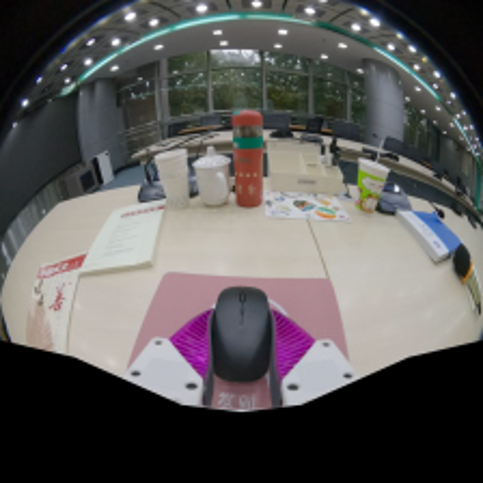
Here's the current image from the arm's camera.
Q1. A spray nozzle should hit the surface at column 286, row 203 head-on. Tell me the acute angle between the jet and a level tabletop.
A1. 88 degrees.

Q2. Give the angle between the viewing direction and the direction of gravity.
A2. 51 degrees.

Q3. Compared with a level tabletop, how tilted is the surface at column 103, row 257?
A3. 1 degree.

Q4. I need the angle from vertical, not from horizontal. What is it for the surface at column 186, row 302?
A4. 89 degrees.

